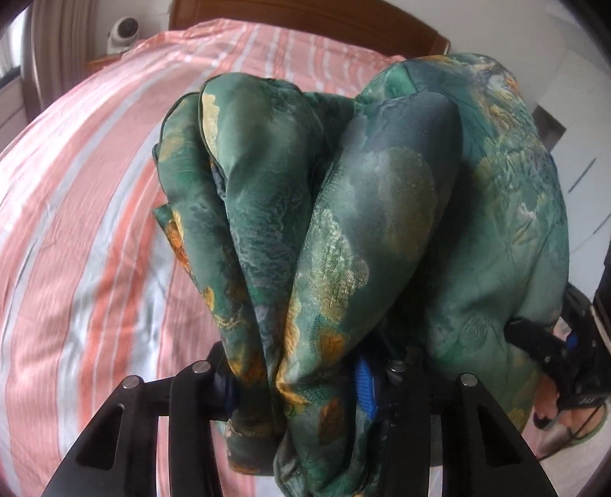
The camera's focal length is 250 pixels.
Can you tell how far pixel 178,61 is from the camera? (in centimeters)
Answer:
48.9 cm
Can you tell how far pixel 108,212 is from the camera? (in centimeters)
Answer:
19.2 cm
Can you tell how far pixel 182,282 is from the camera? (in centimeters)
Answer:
18.3 cm
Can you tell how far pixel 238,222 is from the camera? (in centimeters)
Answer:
8.7 cm
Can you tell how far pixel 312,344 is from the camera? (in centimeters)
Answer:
7.7 cm
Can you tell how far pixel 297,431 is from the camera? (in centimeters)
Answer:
7.9 cm
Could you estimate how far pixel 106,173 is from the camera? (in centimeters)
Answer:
21.6 cm
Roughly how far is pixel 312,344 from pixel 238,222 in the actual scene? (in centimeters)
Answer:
5.0 cm
